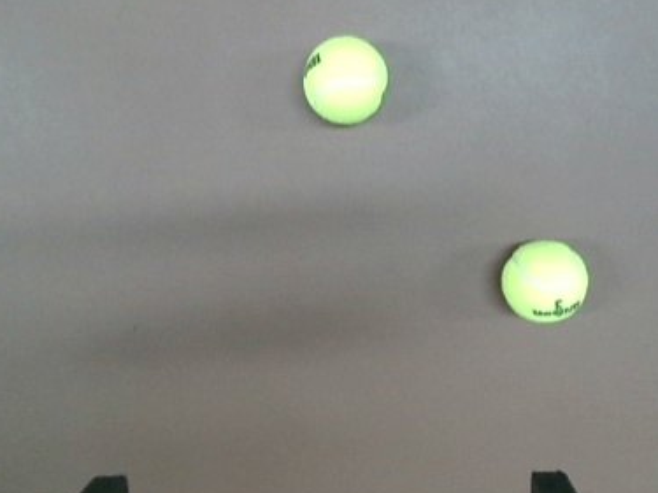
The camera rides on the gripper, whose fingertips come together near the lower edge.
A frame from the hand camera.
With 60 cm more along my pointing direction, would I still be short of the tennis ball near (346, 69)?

No

